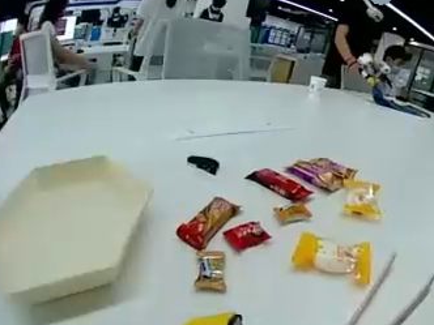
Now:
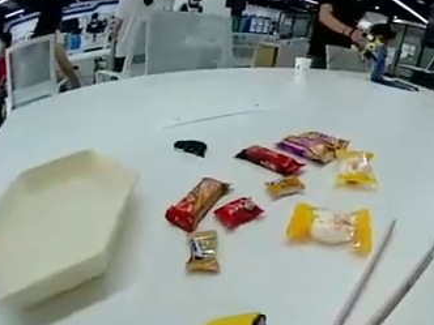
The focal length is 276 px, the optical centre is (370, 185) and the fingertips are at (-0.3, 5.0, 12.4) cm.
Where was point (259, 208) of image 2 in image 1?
[266, 233]
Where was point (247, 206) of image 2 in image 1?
[255, 231]
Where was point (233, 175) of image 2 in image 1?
[243, 197]
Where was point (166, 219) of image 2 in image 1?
[177, 236]
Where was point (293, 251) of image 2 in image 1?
[297, 278]
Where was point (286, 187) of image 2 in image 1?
[294, 214]
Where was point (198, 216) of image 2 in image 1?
[207, 235]
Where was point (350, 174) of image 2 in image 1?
[356, 205]
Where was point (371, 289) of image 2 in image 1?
[367, 319]
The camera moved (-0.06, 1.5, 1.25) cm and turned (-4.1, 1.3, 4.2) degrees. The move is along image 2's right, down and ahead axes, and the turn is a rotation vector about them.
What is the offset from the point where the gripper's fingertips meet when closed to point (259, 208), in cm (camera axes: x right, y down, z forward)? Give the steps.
Same point in image 1: (266, 233)
Lens distortion: too large to triangulate
Depth: about 24.4 cm
Right of the camera: about -10.5 cm
Down from the camera: about 2.1 cm
Offset = (right, down, depth) - fingertips = (-10.5, 2.1, 24.4) - (-0.3, 5.0, 12.4) = (-10.2, -2.9, 12.0) cm
Between the fingers? no
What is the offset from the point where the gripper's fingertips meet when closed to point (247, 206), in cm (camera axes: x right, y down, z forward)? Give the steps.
Same point in image 1: (255, 231)
Lens distortion: too large to triangulate
Depth: about 23.2 cm
Right of the camera: about -11.2 cm
Down from the camera: about 1.9 cm
Offset = (right, down, depth) - fingertips = (-11.2, 1.9, 23.2) - (-0.3, 5.0, 12.4) = (-10.9, -3.1, 10.8) cm
Between the fingers? no
